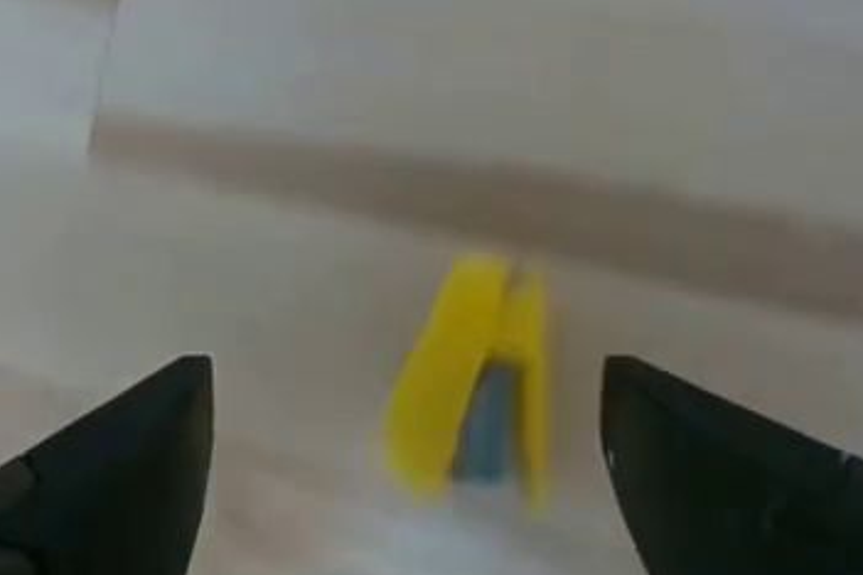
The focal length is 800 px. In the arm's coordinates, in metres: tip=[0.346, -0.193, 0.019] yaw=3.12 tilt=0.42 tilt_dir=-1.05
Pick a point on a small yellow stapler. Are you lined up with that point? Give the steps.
Small yellow stapler: pixel (470, 387)
Where the gripper would land: (427, 373)
Offset right in the picture ≈ 0.006 m
Offset up in the picture ≈ -0.002 m
Picture right, in the arm's axes = (cos(yaw), sin(yaw)) = (cos(3.12), sin(3.12)) = (-1.000, 0.022)
Picture up, in the arm's axes = (-sin(yaw), cos(yaw)) = (-0.022, -1.000)
Move = offset right * picture right + offset up * picture up = 0.006 * (-1.000, 0.022) + (-0.002) * (-0.022, -1.000) = (-0.006, 0.002) m
New position = tip + move = (0.346, -0.193) + (-0.006, 0.002) = (0.340, -0.191) m
Distance to move = sqrt((-0.006)^2 + 0.002^2) = 0.006 m
Lined up (within 0.02 m)? 0.006 < 0.02, so yes
